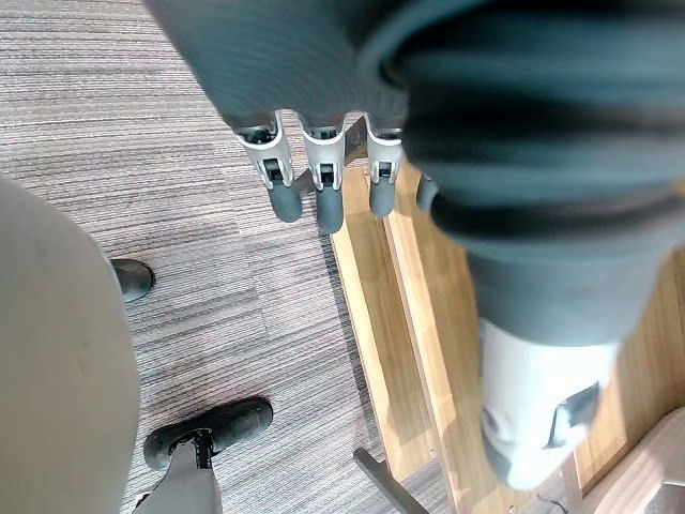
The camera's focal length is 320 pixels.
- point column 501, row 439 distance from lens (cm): 6.6
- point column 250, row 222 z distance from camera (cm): 54.8
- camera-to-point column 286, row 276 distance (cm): 57.4
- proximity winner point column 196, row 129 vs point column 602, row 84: point column 602, row 84
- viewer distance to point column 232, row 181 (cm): 53.6
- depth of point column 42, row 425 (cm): 11.8
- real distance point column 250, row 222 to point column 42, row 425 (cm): 45.4
